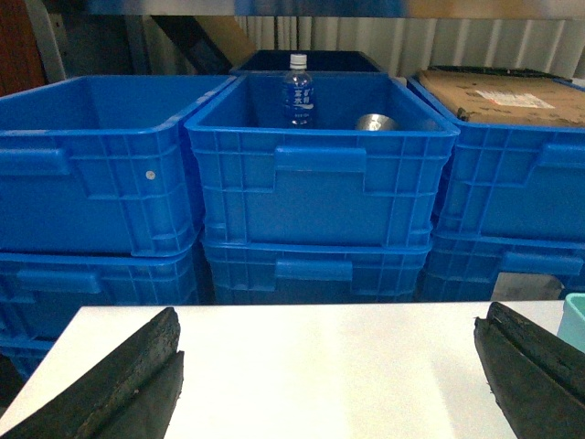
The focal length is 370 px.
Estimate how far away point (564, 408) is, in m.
0.08
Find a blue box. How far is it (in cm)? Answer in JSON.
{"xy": [332, 185], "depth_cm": 44.5}
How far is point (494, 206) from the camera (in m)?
0.50
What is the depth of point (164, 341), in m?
0.09
